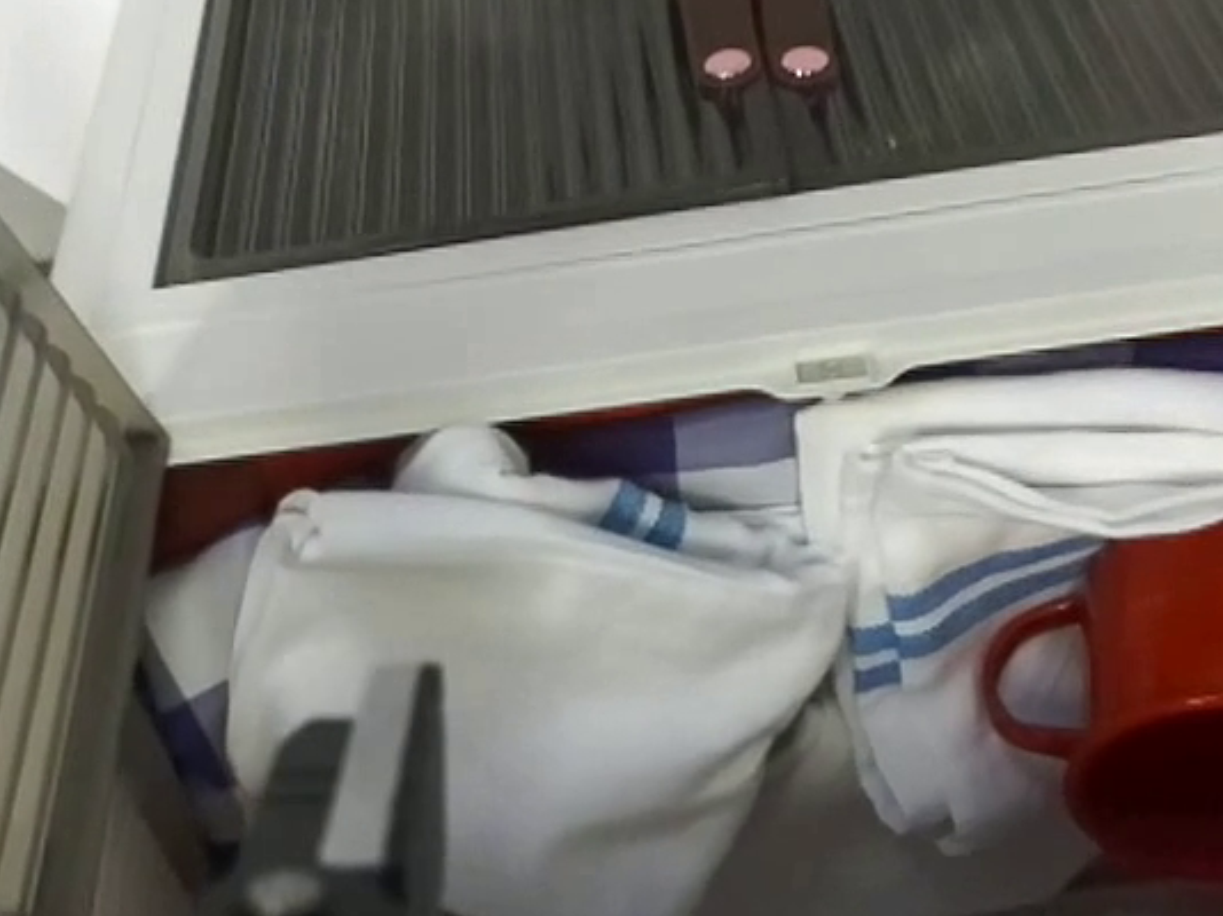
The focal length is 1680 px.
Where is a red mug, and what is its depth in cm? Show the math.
Pixel: (1212, 754)
Edge pixels: (1168, 874), (1184, 533)
Apparent span = √((1184 - 1168)² + (874 - 533)²) = 341 px
Physical span ≈ 9.9 cm
Distance from the camera = focal length · physical span / apparent span = 1680 · 9.9 / 341 = 48.8 cm
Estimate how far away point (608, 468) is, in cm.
48.4
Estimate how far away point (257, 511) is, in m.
0.499
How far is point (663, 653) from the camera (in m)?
0.482
